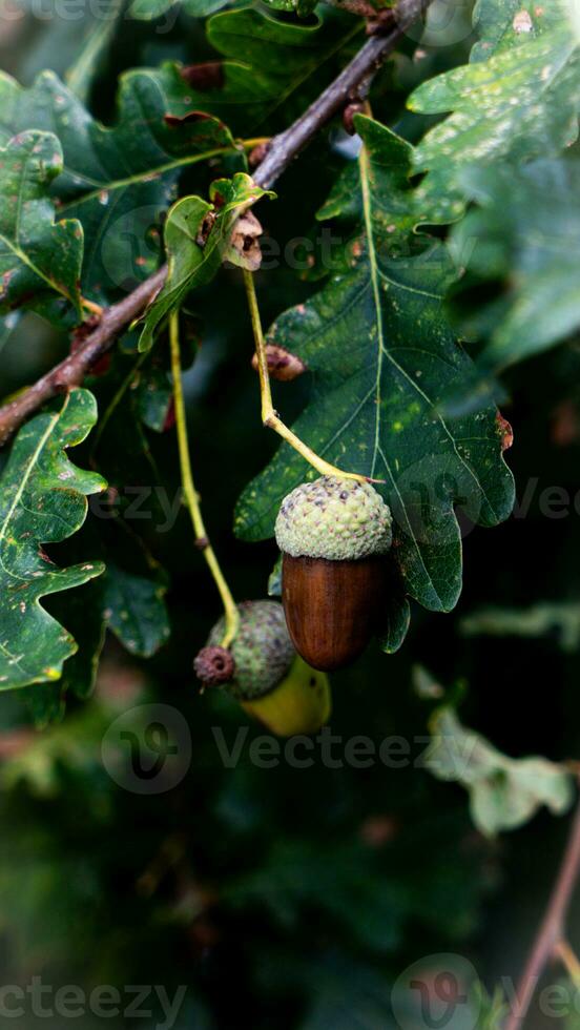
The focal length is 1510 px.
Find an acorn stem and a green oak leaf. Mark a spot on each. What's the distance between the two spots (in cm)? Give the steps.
Acorn stem: at (191, 488), depth ≈ 24.5 cm
Green oak leaf: at (391, 396), depth ≈ 22.3 cm
Offset across the image ≈ 3.4 cm
Depth offset = 24.5 − 22.3 = 2.2 cm
Straight-line distance = √(offset across the image² + depth offset²) = √(3.4² + 2.2²) = 4.0 cm
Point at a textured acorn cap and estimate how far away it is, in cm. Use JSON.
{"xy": [334, 520], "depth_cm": 20.5}
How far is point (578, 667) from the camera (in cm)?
35.4
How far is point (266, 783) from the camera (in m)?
0.366
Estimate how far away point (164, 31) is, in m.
0.321
